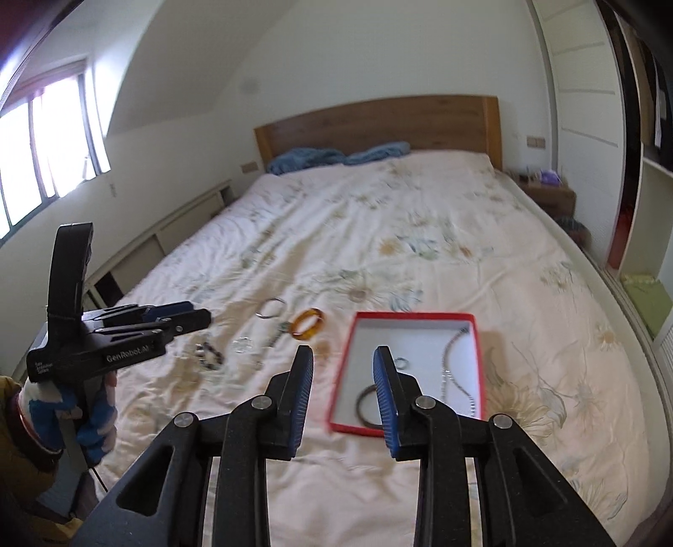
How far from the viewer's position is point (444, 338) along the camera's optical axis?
0.413 m

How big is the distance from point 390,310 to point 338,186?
3.095 ft

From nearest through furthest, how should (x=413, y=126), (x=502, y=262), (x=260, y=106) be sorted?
(x=502, y=262) < (x=413, y=126) < (x=260, y=106)

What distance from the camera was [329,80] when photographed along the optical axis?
145.3 cm

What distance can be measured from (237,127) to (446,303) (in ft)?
7.368

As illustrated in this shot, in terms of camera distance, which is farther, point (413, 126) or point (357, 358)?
point (413, 126)

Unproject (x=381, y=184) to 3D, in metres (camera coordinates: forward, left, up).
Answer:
(1.160, -0.185, 0.488)

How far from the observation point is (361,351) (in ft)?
1.410

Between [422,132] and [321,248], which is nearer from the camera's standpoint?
[321,248]

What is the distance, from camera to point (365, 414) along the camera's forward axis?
334 mm

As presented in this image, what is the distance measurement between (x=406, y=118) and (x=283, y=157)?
0.883m

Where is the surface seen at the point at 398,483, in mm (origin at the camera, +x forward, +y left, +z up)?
(246, -69, -240)

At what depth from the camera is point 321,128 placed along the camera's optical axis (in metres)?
1.661

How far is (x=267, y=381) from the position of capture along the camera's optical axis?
1.340 ft

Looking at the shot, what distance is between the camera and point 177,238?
1670 millimetres

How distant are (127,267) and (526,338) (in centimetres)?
197.3

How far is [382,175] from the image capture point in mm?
1257
